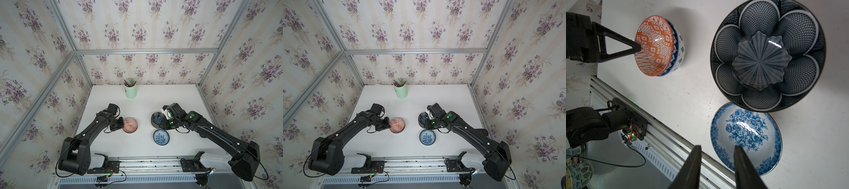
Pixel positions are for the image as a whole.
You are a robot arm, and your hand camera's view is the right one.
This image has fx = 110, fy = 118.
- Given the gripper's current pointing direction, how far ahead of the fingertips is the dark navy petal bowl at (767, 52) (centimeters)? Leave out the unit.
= 9.9
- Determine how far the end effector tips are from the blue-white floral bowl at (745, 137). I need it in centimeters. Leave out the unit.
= 15.5
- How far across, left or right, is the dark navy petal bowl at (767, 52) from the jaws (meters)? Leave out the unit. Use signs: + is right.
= 0.072
